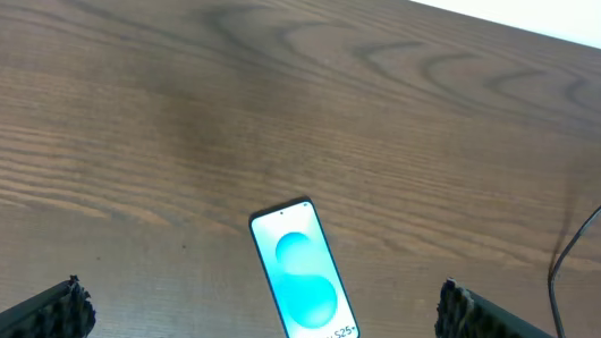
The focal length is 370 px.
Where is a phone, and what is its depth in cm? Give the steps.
Pixel: (289, 237)
Edges: (271, 291), (335, 268)
Size in the image = sqrt((335 - 271)^2 + (291 - 268)^2) = 68 px
Physical size ≈ 7.4 cm
Distance from the camera = focal length * physical size / size in the image = 370 * 7.4 / 68 = 40.3 cm
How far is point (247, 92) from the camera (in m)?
0.44
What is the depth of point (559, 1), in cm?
49.9
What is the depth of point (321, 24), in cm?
48.0
